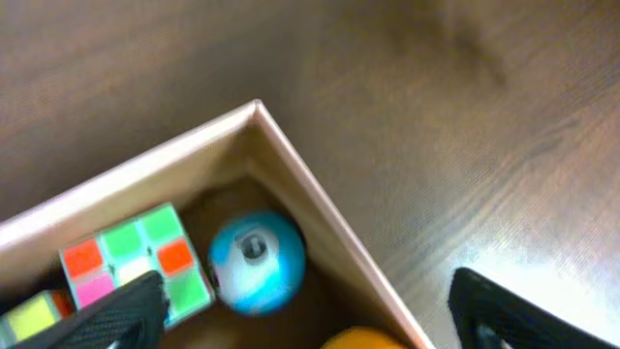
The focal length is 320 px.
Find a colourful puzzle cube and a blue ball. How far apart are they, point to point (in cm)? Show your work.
Colourful puzzle cube: pixel (145, 245), depth ~ 16.1 cm
Blue ball: pixel (257, 255), depth ~ 16.7 cm
Gap in the image plane ~ 5.7 cm
Depth gap = 16.7 - 16.1 = 0.6 cm
Distance = sqrt(gap in the image plane**2 + depth gap**2) = sqrt(5.7**2 + 0.6**2) = 5.7 cm
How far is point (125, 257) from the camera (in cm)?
15.7
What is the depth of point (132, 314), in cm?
7.8
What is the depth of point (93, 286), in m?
0.151
